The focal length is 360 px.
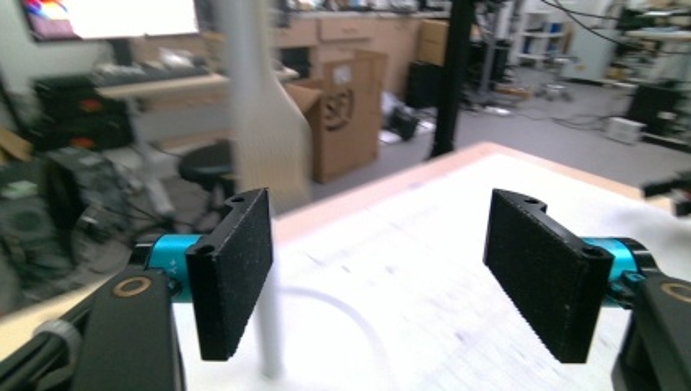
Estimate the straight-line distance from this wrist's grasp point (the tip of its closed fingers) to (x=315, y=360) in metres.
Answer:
0.253

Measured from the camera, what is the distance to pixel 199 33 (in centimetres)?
162.2

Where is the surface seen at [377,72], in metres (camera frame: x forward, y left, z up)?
(2.022, -0.180, 0.705)

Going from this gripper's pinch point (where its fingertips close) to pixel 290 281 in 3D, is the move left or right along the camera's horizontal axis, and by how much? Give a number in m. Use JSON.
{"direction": "left", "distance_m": 0.076}

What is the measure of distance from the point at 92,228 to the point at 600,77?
557.3cm

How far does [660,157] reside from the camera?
8.203ft

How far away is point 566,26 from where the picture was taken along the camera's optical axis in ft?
14.872

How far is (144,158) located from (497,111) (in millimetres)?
3014

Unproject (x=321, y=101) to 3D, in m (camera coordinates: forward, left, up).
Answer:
(1.782, 0.121, 0.473)

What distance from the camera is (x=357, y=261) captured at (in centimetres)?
46.3

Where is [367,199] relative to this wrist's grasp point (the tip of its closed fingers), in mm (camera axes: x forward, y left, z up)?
(489, -27, 1)

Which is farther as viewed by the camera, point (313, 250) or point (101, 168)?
point (101, 168)

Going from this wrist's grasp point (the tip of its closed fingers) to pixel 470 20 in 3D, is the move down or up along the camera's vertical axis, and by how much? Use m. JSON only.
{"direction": "up", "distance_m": 0.695}

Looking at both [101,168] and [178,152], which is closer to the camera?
[101,168]

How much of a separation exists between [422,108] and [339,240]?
121.03 inches

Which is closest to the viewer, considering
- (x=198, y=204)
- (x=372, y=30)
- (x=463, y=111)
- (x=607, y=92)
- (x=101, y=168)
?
(x=101, y=168)

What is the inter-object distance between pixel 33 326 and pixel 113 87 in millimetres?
1229

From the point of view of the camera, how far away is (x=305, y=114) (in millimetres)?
1852

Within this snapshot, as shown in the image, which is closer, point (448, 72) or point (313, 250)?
point (313, 250)

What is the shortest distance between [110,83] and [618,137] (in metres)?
3.349

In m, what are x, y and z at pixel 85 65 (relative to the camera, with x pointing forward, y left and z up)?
(2.372, 1.761, 0.878)

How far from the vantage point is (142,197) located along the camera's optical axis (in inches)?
71.68

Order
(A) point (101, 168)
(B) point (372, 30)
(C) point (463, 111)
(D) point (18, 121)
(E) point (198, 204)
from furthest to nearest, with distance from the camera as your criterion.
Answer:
(C) point (463, 111)
(B) point (372, 30)
(D) point (18, 121)
(E) point (198, 204)
(A) point (101, 168)

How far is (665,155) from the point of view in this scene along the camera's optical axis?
2.522 m

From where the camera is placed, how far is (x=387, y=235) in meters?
0.516

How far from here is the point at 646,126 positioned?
2675mm

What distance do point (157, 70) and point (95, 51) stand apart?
1.284 meters
